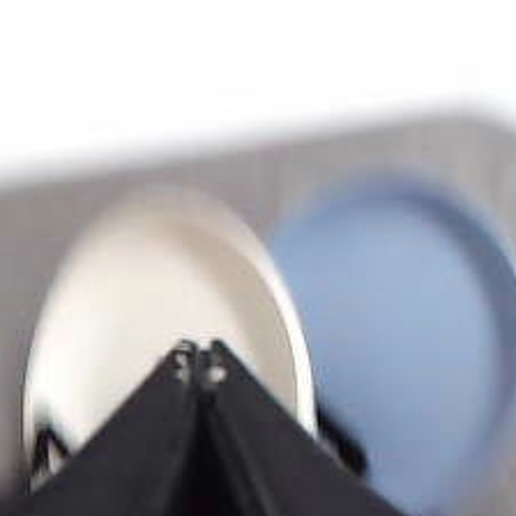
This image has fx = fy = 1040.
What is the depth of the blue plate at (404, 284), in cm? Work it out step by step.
Actual size ≈ 19.0 cm
Edge pixels: (370, 178), (468, 495)
Size in the image = √((468 − 370)² + (495 − 178)²) = 332 px
Depth = focal length × actual size / size in the image = 1040 × 19.0 / 332 = 59.5 cm
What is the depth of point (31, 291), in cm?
76.5
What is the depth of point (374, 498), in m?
0.091
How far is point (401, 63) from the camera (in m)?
1.129
